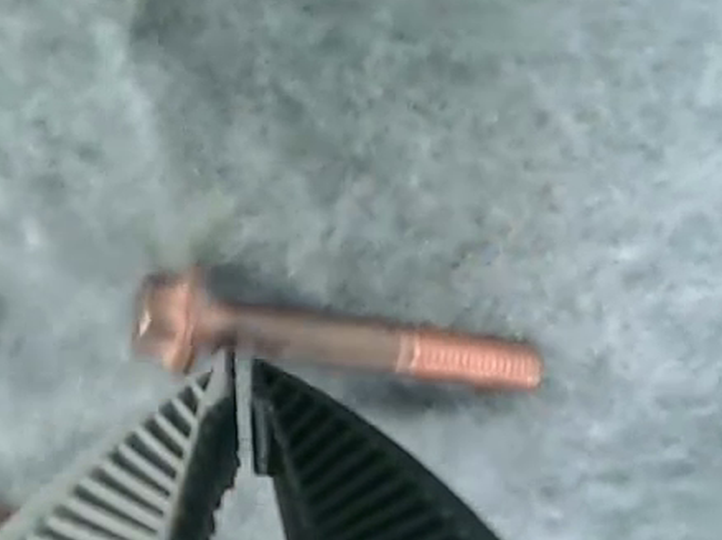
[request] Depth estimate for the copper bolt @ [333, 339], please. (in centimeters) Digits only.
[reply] 13.5
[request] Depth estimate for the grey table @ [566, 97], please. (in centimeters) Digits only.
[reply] 13.4
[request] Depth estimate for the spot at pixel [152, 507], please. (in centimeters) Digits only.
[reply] 9.2
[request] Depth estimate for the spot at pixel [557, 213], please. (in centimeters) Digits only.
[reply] 14.0
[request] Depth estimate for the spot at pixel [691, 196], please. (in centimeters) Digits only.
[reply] 14.3
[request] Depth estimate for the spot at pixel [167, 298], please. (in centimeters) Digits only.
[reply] 12.6
